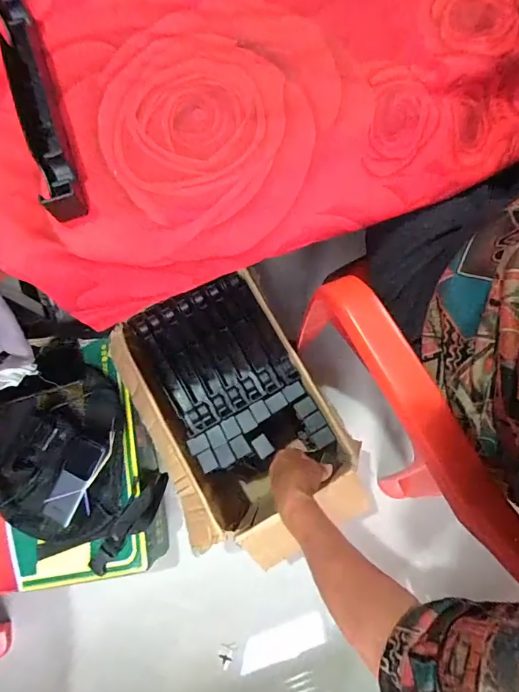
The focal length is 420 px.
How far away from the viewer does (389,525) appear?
31.15 inches

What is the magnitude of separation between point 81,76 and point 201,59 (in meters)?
0.099

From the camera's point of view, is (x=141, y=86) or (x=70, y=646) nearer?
(x=141, y=86)

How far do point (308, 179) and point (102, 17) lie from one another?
228 millimetres

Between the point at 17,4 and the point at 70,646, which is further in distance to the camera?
the point at 70,646

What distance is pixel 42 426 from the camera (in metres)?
0.701

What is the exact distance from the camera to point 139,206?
1.067 ft

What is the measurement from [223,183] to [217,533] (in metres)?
0.445

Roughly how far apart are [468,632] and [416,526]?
613 millimetres

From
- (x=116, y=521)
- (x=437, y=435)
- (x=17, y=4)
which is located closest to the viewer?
(x=437, y=435)

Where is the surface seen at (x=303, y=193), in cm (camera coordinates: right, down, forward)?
(3.7, -12.5, 34.8)

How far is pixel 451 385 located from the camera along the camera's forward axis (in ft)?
1.107

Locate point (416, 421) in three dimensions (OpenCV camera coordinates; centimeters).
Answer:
(11.5, 5.5, 30.9)

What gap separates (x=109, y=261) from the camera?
344 mm

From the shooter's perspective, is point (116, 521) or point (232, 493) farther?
point (232, 493)

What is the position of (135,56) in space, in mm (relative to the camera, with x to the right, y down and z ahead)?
(-103, -242, 359)

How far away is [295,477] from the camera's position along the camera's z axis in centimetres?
48.6

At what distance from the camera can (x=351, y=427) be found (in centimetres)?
81.3

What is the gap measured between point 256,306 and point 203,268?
0.256 metres

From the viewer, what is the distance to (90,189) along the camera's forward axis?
0.327 meters

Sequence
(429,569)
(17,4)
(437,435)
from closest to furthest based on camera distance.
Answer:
1. (437,435)
2. (17,4)
3. (429,569)

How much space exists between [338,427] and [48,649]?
0.690 metres

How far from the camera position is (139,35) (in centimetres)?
36.3
